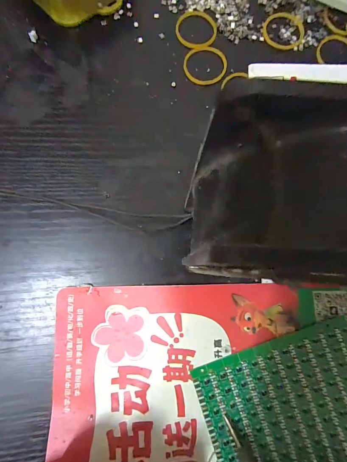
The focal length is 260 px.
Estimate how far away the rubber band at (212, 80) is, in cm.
18.4
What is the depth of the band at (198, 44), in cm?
18.7
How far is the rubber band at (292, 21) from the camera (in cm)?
19.1
